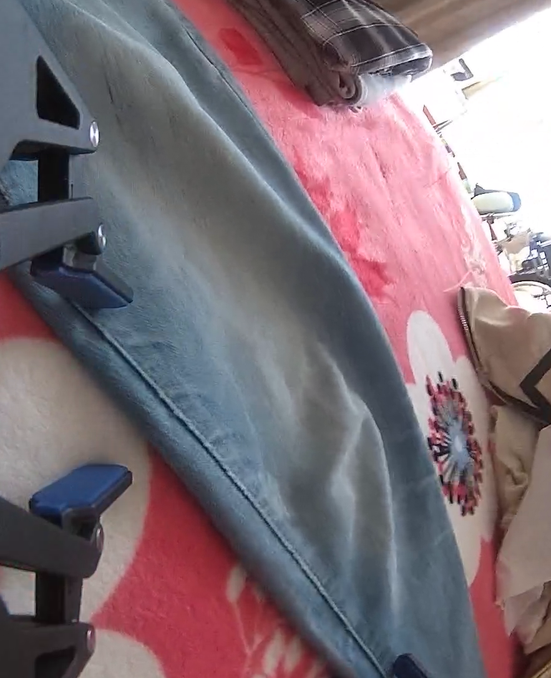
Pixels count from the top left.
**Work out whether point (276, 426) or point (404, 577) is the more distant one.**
point (404, 577)

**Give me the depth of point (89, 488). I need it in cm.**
10.7 cm

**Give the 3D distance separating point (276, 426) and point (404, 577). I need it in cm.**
13.8 cm

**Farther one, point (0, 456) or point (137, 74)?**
point (137, 74)

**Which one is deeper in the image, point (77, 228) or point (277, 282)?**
point (277, 282)

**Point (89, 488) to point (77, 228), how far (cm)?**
6.4 cm

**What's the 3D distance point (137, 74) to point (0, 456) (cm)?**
17.0 cm

